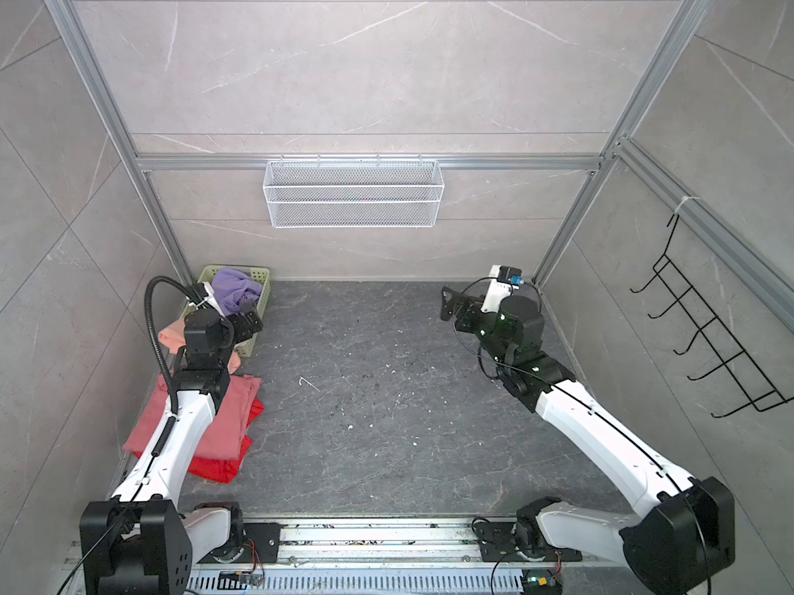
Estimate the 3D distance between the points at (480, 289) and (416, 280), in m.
0.21
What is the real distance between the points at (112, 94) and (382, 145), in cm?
62.5
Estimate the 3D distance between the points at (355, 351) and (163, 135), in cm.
74.1
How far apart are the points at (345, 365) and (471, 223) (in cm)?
56.7
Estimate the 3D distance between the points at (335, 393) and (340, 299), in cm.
33.6
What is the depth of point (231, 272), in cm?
114.4
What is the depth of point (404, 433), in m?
0.90
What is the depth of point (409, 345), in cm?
107.2
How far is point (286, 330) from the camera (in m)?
1.10
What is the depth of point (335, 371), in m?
1.01
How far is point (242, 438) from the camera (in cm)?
83.5
